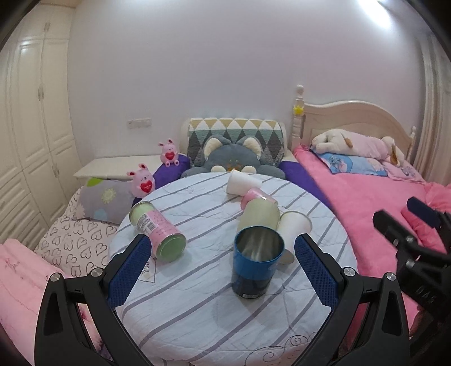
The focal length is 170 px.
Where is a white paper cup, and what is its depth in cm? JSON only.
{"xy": [240, 183], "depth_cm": 45.2}
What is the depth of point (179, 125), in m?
1.306
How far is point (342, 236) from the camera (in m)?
0.328
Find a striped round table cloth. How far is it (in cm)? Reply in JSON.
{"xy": [182, 313], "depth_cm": 20.5}
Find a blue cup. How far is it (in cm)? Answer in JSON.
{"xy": [259, 245], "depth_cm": 22.7}
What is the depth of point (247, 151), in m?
1.044
